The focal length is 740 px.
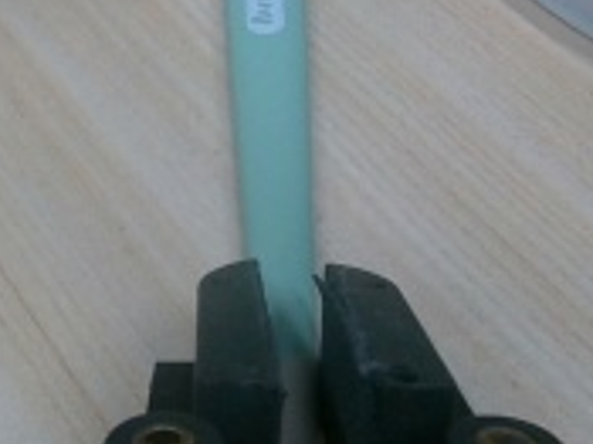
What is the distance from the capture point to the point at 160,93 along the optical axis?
0.139 meters

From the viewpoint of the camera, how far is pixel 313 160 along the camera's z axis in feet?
0.435

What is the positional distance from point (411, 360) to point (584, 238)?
67 millimetres

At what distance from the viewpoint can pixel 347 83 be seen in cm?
14.2

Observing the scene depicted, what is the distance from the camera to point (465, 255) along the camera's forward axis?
12.5 centimetres

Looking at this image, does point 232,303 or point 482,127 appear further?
point 482,127

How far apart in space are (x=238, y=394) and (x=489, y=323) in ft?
0.201

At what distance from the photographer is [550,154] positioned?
0.137 metres

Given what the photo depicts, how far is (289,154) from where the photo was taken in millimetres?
125

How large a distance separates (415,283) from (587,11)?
66mm

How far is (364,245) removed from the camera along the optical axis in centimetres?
12.5

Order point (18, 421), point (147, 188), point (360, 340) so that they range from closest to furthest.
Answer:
point (360, 340)
point (18, 421)
point (147, 188)

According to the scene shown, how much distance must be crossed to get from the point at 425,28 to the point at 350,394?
9.5 cm

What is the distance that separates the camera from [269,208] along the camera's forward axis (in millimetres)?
110

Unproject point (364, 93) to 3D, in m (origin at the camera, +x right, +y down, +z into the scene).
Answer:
(0.012, -0.024, 0.141)

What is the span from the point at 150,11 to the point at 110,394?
7.9cm

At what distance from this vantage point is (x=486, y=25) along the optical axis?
0.152m

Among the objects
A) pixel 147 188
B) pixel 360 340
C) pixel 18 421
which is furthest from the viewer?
pixel 147 188

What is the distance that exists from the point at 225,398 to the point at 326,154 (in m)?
0.071

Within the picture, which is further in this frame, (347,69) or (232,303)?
(347,69)

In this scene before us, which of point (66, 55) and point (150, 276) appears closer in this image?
point (150, 276)

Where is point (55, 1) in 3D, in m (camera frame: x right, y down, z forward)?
(-0.049, -0.045, 0.149)

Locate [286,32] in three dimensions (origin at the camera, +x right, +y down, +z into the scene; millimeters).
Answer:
(-2, -35, 140)
